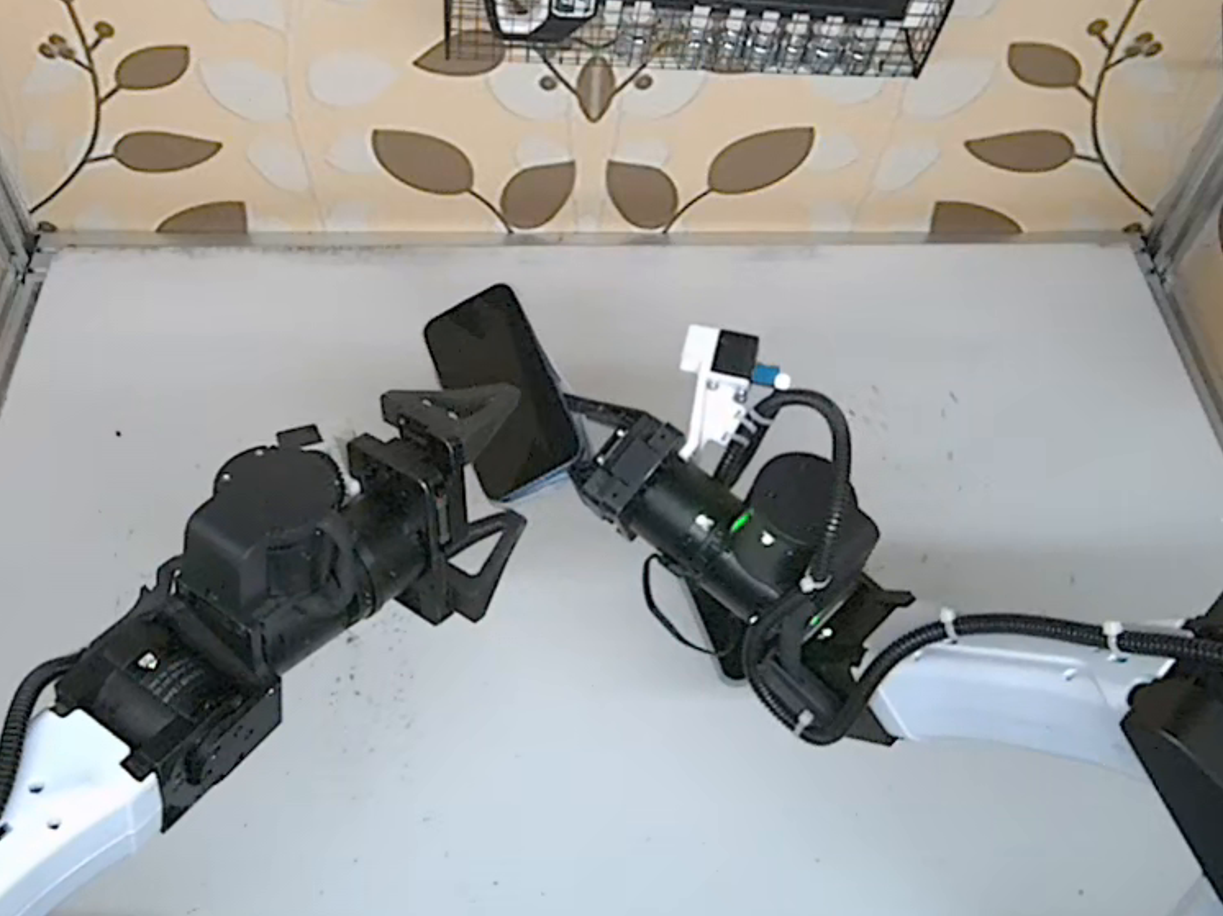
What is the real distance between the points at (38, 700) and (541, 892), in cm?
43.6
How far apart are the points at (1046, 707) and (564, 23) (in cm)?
57.4
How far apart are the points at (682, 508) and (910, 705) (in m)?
0.169
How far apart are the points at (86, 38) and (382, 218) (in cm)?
32.8
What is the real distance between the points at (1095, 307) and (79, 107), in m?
1.002
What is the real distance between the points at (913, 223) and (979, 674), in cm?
75.1
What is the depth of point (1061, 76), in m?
1.109
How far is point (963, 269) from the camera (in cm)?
120.7
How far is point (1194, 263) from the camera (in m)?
1.230
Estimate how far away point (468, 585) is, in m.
0.704
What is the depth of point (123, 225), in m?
1.263
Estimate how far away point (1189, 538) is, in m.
1.015
